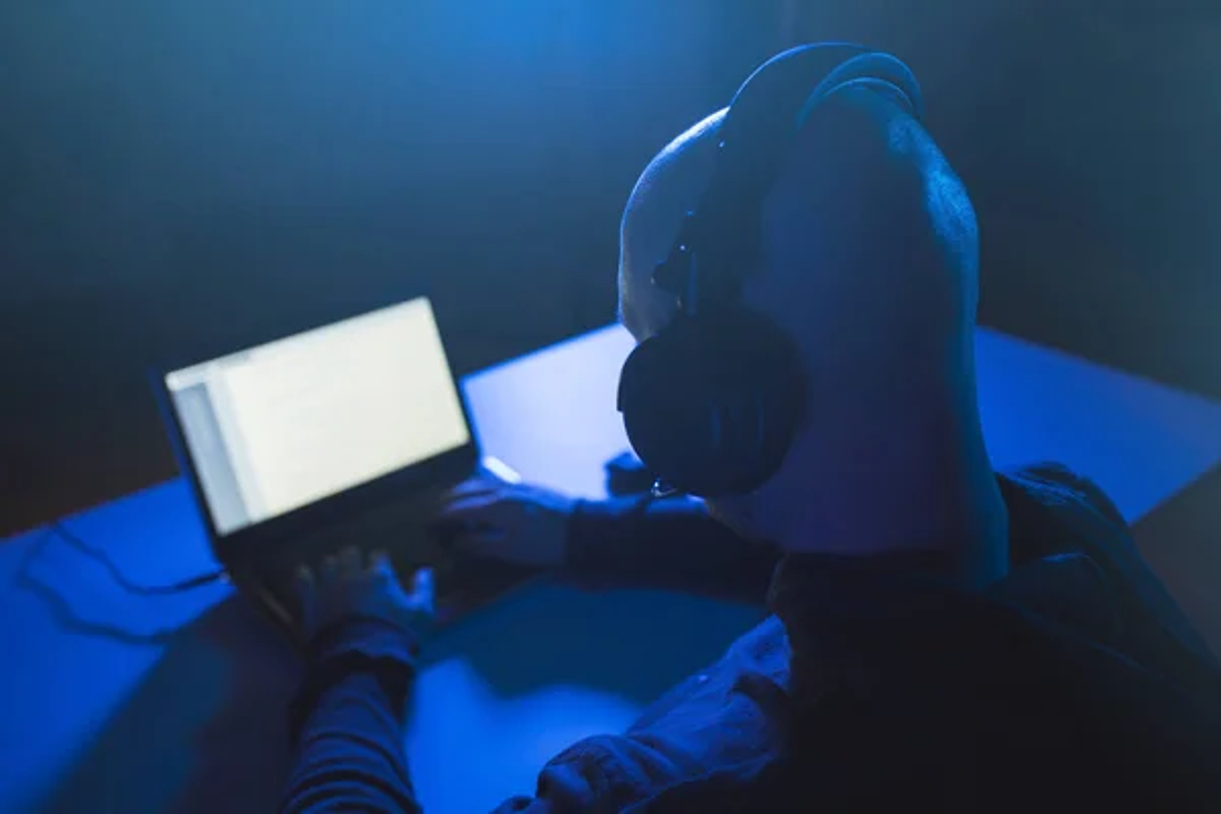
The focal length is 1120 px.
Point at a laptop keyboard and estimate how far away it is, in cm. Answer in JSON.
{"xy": [367, 538], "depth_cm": 97.5}
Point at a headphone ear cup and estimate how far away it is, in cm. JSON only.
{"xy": [713, 401], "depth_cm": 59.4}
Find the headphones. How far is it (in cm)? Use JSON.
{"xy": [713, 336], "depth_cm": 57.6}
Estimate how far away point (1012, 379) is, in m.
1.18
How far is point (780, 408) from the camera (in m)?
0.57
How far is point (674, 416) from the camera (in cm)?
61.3
